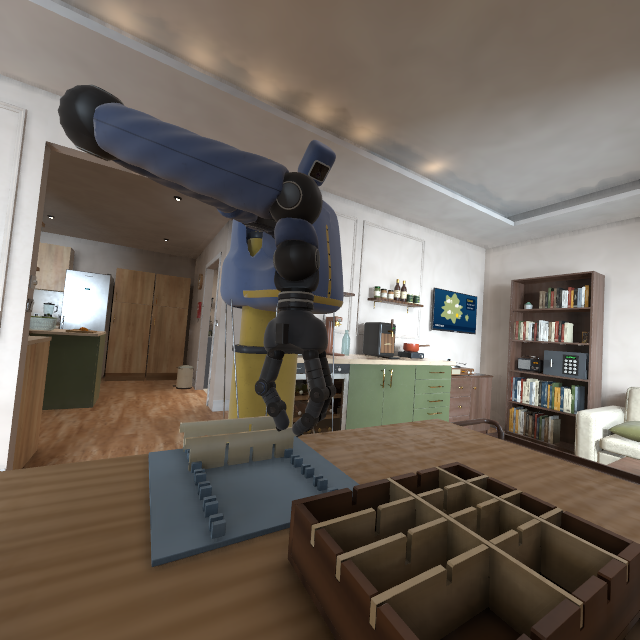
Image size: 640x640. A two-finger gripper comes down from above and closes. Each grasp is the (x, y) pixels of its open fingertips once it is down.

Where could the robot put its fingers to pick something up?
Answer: [[199, 533], [233, 526]]

